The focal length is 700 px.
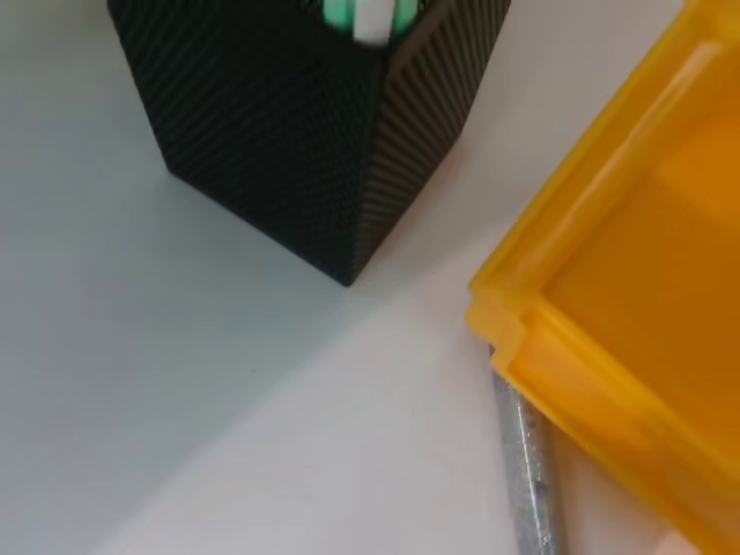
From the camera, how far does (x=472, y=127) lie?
0.24m

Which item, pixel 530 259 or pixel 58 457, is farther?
pixel 58 457

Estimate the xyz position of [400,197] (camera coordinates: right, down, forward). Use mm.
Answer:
(7, -24, 204)

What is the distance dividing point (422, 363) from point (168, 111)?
0.10m

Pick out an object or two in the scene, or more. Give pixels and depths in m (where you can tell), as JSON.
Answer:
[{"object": "silver art knife", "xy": [527, 485], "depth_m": 0.199}, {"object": "black mesh pen holder", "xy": [313, 128]}]

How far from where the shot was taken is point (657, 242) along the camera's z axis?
231 millimetres

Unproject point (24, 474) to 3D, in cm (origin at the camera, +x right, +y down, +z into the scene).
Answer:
(-9.6, 5.3, 19.2)

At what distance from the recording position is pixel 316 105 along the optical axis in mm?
139

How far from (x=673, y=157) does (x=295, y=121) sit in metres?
0.15

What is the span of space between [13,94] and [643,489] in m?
0.22

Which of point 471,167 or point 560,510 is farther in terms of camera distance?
point 471,167

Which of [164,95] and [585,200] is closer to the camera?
[585,200]

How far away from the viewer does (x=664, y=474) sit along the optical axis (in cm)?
16.4

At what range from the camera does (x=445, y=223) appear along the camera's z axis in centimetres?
23.0

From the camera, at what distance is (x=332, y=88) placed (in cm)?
13.1

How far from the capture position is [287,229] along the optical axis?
20.3 centimetres

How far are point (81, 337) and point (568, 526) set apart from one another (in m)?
0.15

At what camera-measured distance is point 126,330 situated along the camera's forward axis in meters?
0.21
